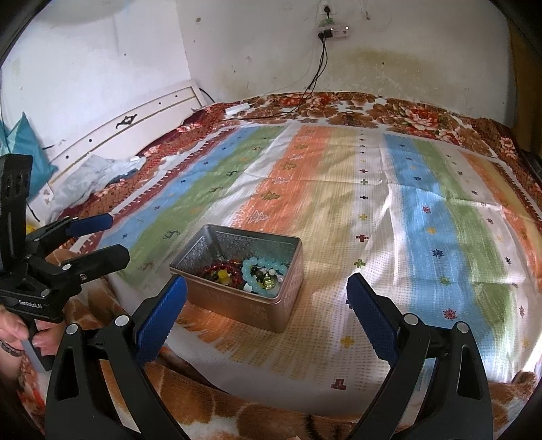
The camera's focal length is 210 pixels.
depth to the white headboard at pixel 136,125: 86.0 centimetres
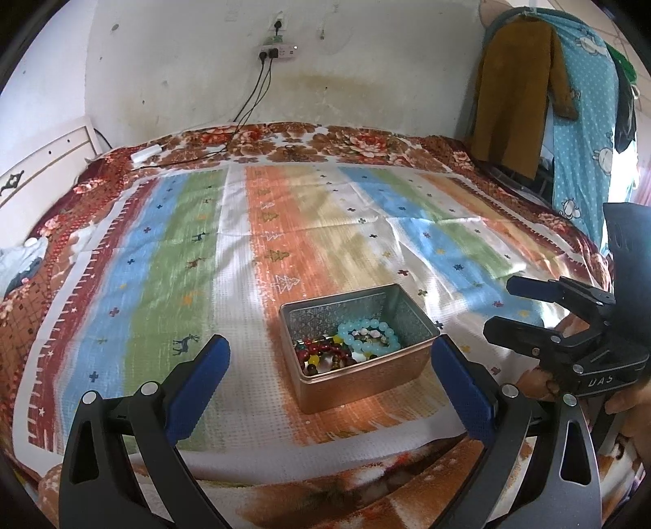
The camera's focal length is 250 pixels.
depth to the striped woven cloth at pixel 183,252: 38.4 centimetres
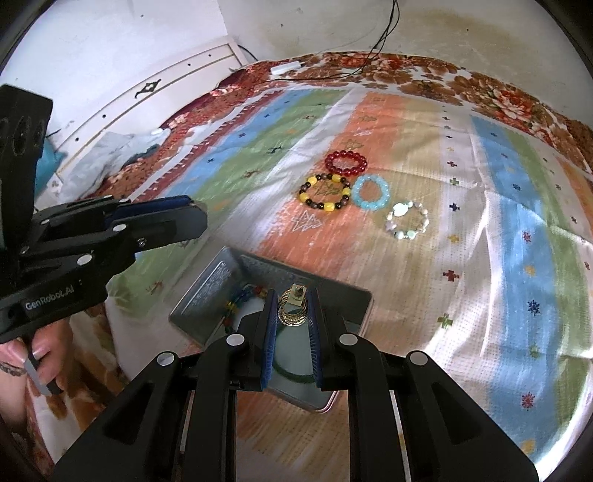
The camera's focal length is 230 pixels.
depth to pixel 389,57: 66.6 centimetres
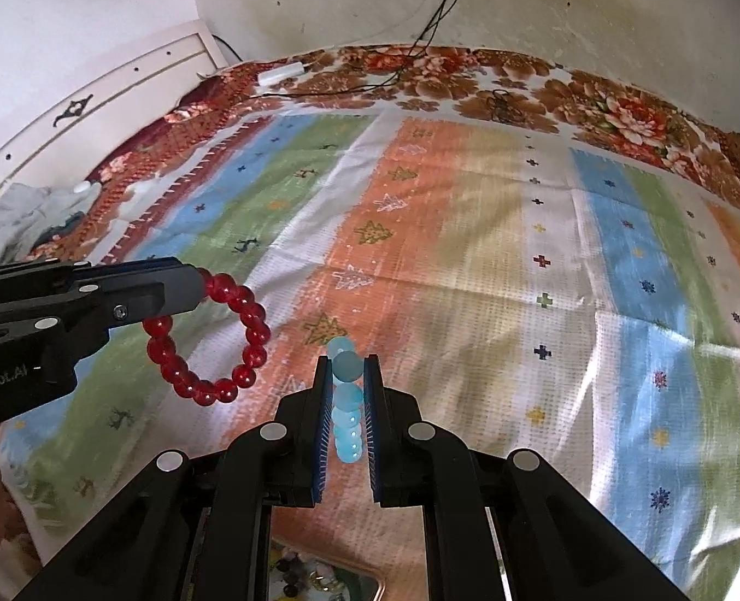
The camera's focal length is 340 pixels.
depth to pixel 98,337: 7.4 centimetres
